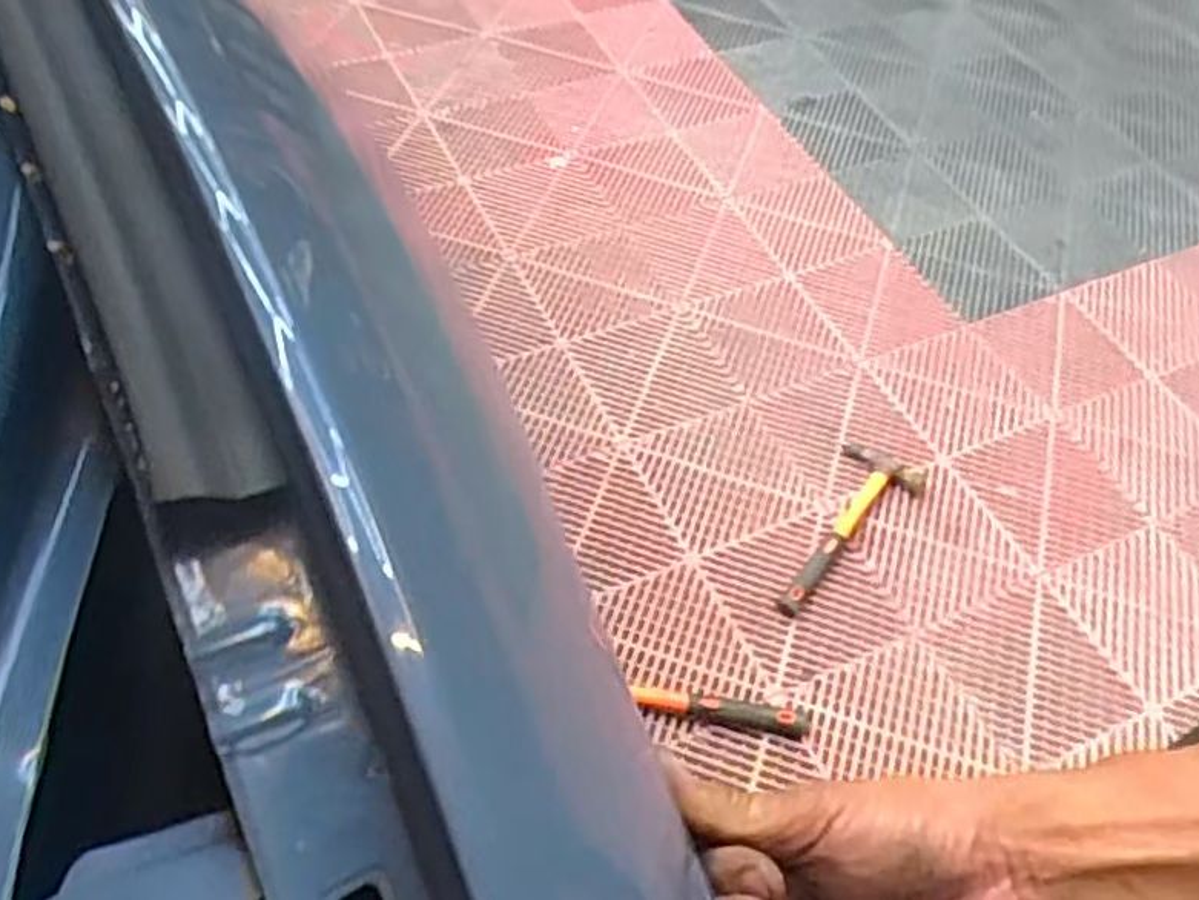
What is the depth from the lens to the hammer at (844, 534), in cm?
124.0
